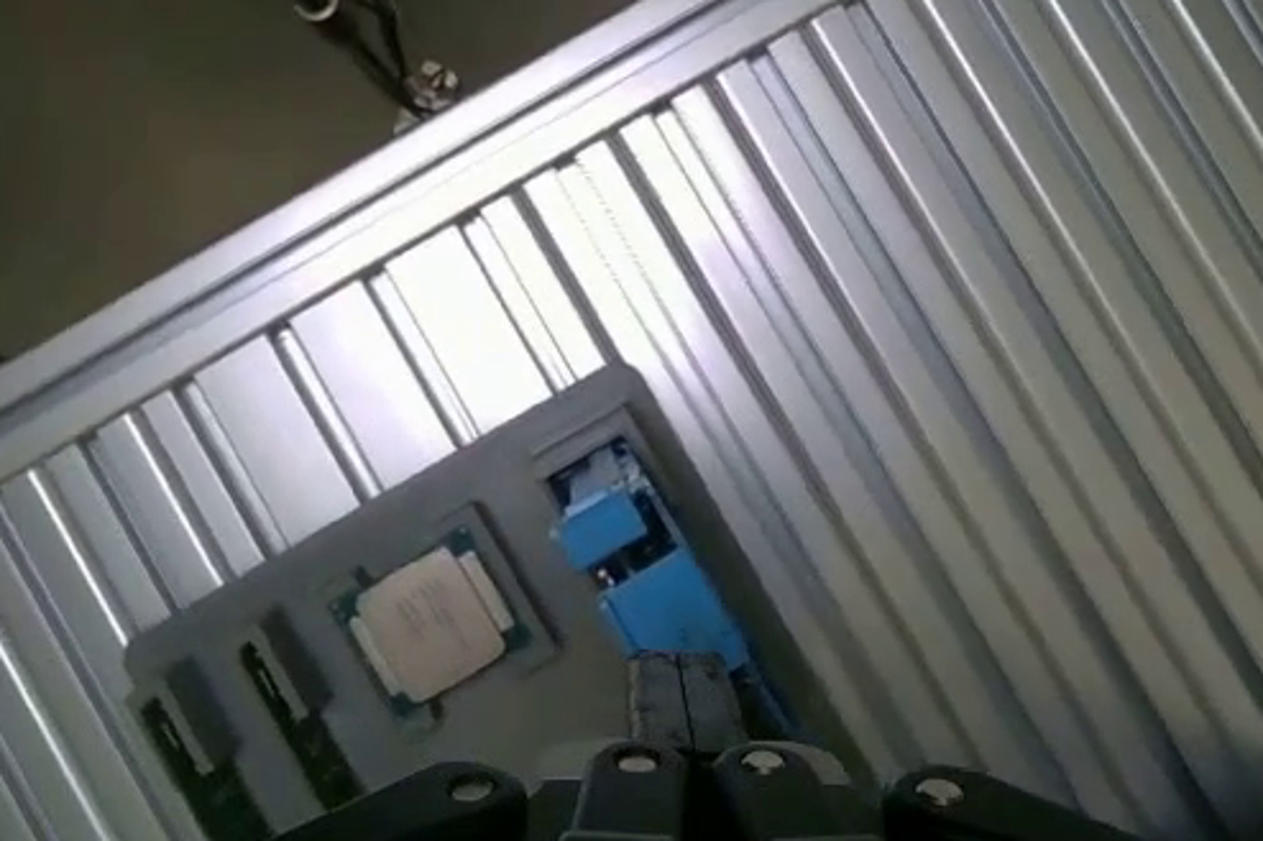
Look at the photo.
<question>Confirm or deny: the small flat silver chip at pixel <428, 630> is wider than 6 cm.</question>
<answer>no</answer>
